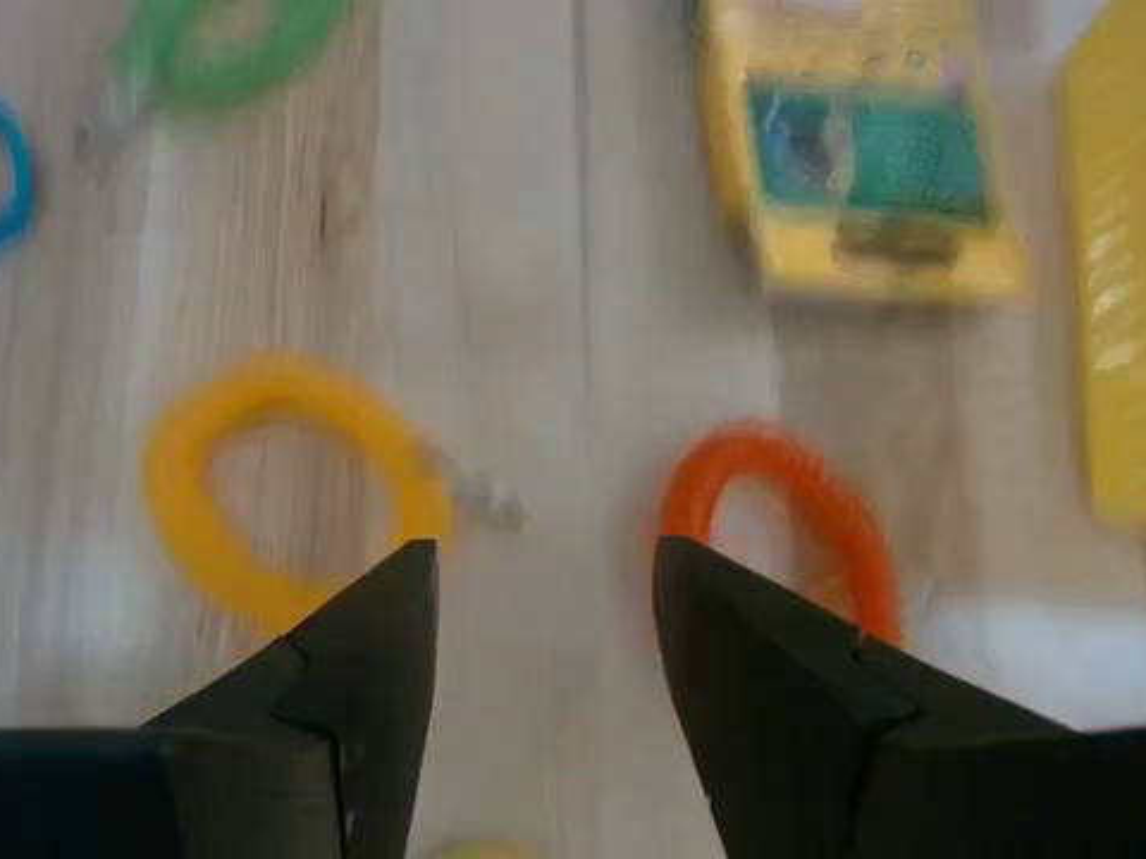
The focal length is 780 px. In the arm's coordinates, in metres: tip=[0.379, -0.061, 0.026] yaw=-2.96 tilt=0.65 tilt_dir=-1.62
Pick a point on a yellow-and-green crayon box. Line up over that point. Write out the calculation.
Yellow-and-green crayon box: pixel (863, 144)
Where the gripper would land: (505, 592)
Error right in the image ≈ 0.079 m
Error up in the image ≈ 0.098 m
Image right, in the arm's axes = (cos(yaw), sin(yaw)) = (cos(-2.96), sin(-2.96)) = (-0.984, -0.181)
Image up, in the arm's axes = (-sin(yaw), cos(yaw)) = (0.181, -0.984)
Move = error right · image right + error up · image up = 0.079 · (-0.984, -0.181) + 0.098 · (0.181, -0.984) = (-0.060, -0.111) m
Target = tip + move = (0.379, -0.061) + (-0.060, -0.111) = (0.319, -0.172) m
Length of the move = √((-0.060)² + (-0.111)²) = 0.126 m
Lined up already (within 0.02 m)? 0.126 ≥ 0.02, so no
